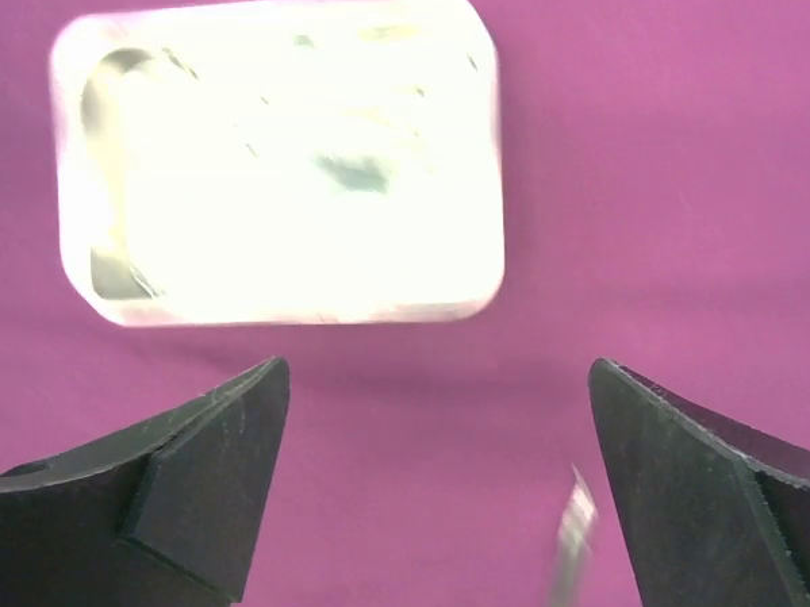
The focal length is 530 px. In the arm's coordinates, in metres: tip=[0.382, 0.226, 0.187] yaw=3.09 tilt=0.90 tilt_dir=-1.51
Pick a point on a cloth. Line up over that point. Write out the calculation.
Cloth: at (683, 114)
Going straight down, the gripper lands at: (482, 342)
Error right in the picture ≈ 0.112 m
Error up in the picture ≈ 0.129 m
Picture right, in the arm's axes = (cos(yaw), sin(yaw)) = (cos(3.09), sin(3.09)) = (-0.999, 0.052)
Picture up, in the arm's axes = (-sin(yaw), cos(yaw)) = (-0.052, -0.999)
Move = error right × picture right + error up × picture up = 0.112 × (-0.999, 0.052) + 0.129 × (-0.052, -0.999) = (-0.119, -0.123) m
Goal = tip + move = (0.382, 0.226) + (-0.119, -0.123) = (0.263, 0.103) m
Distance to move = √((-0.119)² + (-0.123)²) = 0.171 m
Already lined up (within 0.02 m)? 0.171 ≥ 0.02, so no
